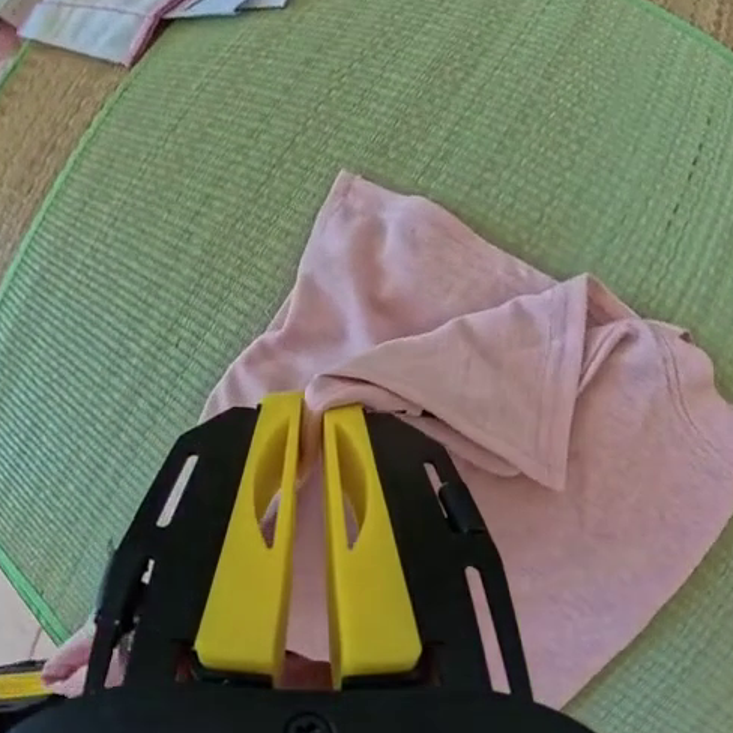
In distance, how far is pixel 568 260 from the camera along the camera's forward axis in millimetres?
228

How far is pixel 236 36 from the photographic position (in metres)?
0.290

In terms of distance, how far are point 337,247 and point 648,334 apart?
0.182 m

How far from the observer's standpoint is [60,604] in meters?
0.250

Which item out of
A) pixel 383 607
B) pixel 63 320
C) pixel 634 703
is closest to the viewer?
pixel 383 607

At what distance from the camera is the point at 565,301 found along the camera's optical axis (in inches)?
8.22

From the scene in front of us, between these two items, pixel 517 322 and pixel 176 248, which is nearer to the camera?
pixel 517 322

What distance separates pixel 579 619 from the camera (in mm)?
198

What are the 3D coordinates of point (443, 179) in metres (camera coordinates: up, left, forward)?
(0.115, -0.049, 0.246)

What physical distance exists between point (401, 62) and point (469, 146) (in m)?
0.087

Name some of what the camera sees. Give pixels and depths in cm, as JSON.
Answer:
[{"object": "green woven mat", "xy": [561, 113], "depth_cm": 23.8}, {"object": "pink t-shirt", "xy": [545, 428], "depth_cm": 19.4}]

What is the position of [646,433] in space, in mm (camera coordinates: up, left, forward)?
(-33, -158, 207)

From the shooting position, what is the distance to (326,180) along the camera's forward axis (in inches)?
10.19

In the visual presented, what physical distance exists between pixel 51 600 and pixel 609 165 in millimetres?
526

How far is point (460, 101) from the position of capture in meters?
0.250

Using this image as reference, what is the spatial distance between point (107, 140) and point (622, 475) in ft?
1.512

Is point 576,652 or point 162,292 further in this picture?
point 162,292

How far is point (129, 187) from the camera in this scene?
28.9cm
